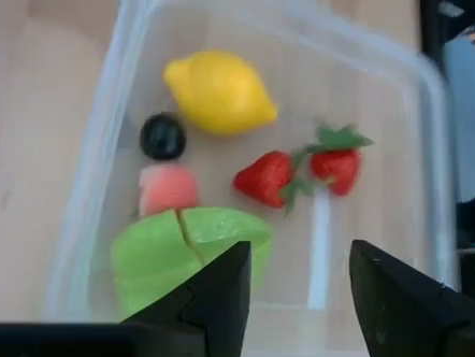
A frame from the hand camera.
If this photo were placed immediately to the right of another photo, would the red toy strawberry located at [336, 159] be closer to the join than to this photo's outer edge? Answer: no
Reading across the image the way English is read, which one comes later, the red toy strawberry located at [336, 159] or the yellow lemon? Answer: the red toy strawberry
